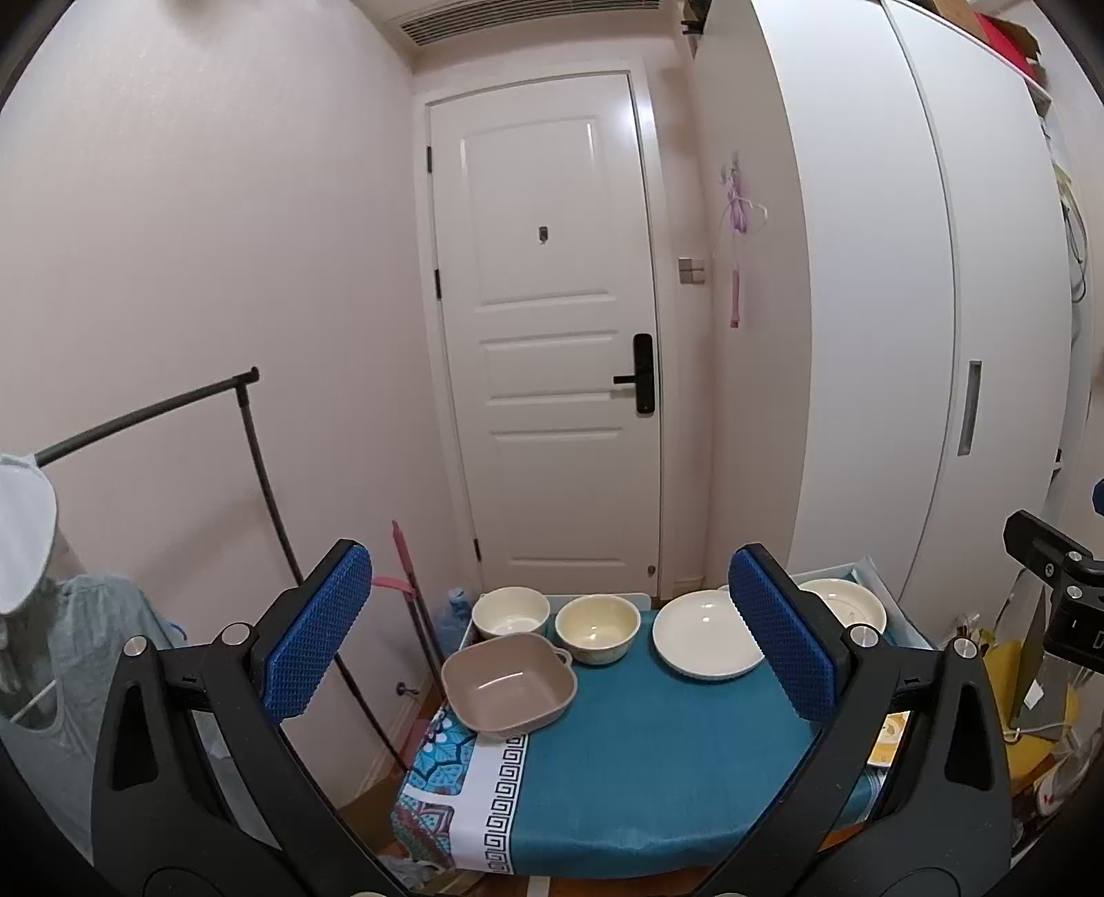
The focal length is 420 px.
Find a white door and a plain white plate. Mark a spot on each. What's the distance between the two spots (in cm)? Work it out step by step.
White door: at (553, 332), depth ≈ 138.0 cm
Plain white plate: at (704, 633), depth ≈ 56.2 cm
Difference across the image ≈ 69.8 cm
Depth difference = 138.0 - 56.2 = 81.8 cm
Total distance = √(difference across the image² + depth difference²) = √(69.8² + 81.8²) = 107.5 cm
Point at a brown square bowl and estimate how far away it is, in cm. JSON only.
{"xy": [509, 682], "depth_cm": 51.8}
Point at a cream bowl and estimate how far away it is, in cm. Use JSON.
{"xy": [597, 626], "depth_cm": 60.2}
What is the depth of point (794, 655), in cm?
7.2
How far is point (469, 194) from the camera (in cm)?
126.6
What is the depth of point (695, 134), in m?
1.066
